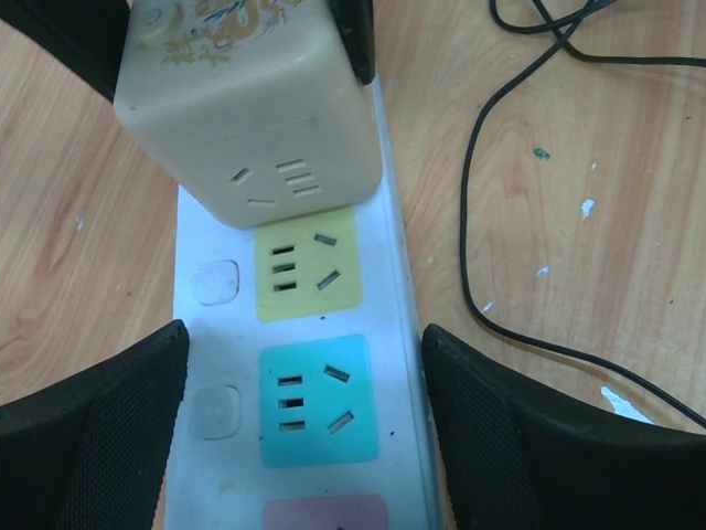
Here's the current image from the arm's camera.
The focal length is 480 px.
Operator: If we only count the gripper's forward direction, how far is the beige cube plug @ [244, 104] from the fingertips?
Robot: approx. 1.5 cm
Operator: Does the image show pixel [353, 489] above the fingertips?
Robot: no
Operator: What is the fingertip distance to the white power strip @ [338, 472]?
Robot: approx. 4.3 cm
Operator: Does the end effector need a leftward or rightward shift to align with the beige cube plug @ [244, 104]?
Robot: left
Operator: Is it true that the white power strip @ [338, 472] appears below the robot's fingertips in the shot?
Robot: yes
